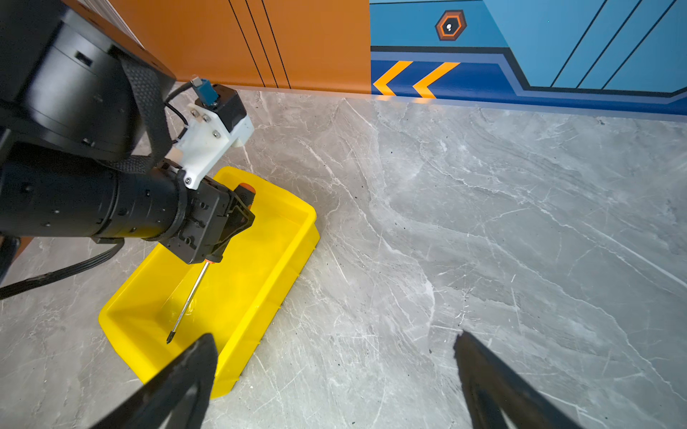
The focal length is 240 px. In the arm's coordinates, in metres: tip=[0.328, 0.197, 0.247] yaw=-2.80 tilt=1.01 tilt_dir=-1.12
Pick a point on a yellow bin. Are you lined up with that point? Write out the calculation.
Yellow bin: at (244, 286)
Spot straight below the gripper: (366, 353)
Gap right in the picture ≈ -0.173 m
Gap up in the picture ≈ 0.082 m
Picture right, in the arm's axes = (cos(yaw), sin(yaw)) = (cos(-2.80), sin(-2.80)) = (-0.942, -0.335)
Picture up, in the arm's axes = (-sin(yaw), cos(yaw)) = (0.335, -0.942)
Move = gap right × picture right + gap up × picture up = -0.173 × (-0.942, -0.335) + 0.082 × (0.335, -0.942) = (0.190, -0.019) m
Goal = tip + move = (0.328, 0.197) + (0.190, -0.019) = (0.518, 0.178) m
Distance to move = √(0.190² + (-0.019)²) = 0.191 m
Lined up (within 0.02 m)? 0.191 ≥ 0.02, so no
